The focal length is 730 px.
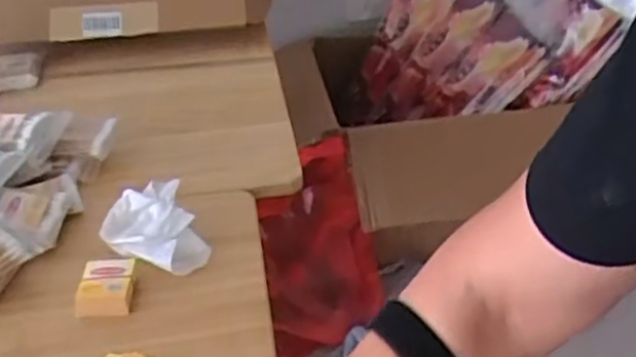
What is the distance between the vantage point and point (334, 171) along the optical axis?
115.6cm

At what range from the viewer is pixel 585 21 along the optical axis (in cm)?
112.4

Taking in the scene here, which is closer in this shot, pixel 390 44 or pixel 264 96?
pixel 264 96

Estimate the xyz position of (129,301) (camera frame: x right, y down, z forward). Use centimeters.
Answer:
(-14.9, 9.7, 57.4)

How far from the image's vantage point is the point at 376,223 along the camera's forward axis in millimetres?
1113

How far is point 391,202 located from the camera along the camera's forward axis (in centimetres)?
111.3

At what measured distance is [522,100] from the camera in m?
1.178

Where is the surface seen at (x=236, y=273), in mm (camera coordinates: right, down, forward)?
(-67, 78, 598)

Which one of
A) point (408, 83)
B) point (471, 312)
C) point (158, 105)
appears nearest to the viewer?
point (471, 312)

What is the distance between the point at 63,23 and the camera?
0.939 m

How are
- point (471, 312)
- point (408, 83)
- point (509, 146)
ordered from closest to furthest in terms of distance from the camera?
point (471, 312) → point (509, 146) → point (408, 83)

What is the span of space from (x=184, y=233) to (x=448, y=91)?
708 millimetres

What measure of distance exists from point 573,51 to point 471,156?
8.65 inches

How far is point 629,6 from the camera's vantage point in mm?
1118

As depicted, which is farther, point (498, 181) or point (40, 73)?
point (498, 181)

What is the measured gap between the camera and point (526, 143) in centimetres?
117.0

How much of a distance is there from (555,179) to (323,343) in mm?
935

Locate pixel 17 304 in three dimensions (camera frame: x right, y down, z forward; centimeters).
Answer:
(-24.5, 10.3, 58.9)

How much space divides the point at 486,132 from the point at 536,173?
0.860 metres

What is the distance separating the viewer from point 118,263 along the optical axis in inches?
23.37

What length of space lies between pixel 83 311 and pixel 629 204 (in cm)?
43.1

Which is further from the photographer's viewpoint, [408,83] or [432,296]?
[408,83]

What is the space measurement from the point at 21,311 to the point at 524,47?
86.9cm
